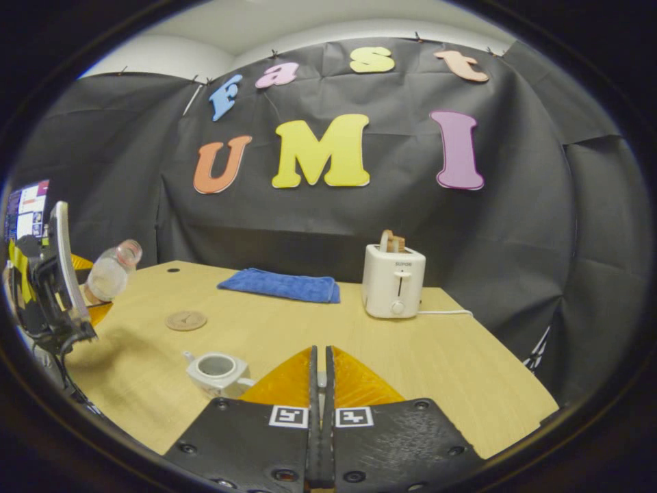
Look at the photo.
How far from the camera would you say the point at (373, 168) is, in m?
0.64
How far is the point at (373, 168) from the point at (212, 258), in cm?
77
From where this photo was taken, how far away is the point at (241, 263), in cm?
82
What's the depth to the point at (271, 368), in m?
0.27
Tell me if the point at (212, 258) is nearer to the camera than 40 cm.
no
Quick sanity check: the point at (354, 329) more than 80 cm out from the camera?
no
